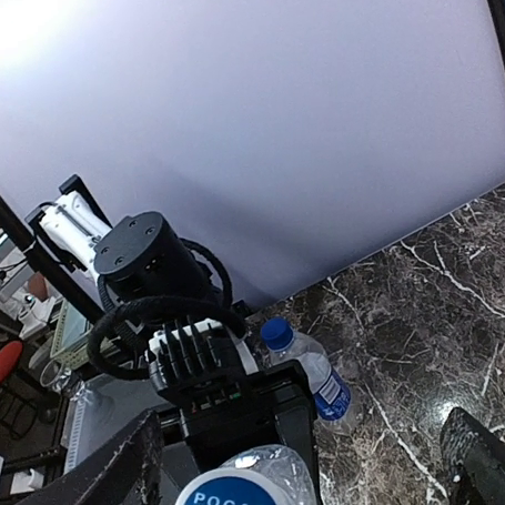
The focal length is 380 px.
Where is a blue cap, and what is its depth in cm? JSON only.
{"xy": [278, 332], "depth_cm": 36.9}
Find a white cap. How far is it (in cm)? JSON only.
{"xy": [223, 485], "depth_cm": 7.7}
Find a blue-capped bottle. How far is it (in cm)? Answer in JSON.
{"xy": [336, 404], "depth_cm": 43.0}
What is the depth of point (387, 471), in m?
0.419
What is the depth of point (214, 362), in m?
0.131
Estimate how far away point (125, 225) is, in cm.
24.3
